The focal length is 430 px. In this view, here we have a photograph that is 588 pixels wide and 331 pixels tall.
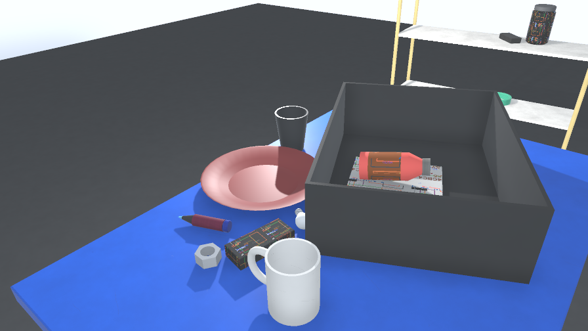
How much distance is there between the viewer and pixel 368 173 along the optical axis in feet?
2.443

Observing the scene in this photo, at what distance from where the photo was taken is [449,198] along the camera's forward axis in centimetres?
53.5

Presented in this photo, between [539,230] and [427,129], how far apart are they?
41.4 centimetres

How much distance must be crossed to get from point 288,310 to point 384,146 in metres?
0.488

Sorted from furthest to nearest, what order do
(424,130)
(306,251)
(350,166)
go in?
(424,130) > (350,166) > (306,251)

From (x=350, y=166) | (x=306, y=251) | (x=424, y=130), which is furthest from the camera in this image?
(x=424, y=130)

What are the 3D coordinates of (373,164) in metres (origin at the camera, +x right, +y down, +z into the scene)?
(0.136, -0.002, 0.739)

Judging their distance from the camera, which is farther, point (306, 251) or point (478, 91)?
point (478, 91)

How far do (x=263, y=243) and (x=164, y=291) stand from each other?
0.480ft

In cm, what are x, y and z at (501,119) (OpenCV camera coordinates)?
(36.8, -8.2, 76.9)

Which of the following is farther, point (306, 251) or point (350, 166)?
point (350, 166)

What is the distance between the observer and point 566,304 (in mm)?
540

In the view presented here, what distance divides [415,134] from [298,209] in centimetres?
36.7

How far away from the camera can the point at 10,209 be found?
206.0 centimetres

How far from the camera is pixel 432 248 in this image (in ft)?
1.889

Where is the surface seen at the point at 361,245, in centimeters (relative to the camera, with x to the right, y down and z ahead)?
(9.4, 11.1, 60.0)

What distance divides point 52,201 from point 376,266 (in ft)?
6.499

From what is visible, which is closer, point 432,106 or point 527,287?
point 527,287

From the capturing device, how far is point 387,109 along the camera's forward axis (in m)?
0.908

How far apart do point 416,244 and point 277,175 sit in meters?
0.314

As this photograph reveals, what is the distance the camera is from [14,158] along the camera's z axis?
8.178ft

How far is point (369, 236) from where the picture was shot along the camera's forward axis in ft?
1.933

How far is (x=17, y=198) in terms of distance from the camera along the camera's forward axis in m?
2.136
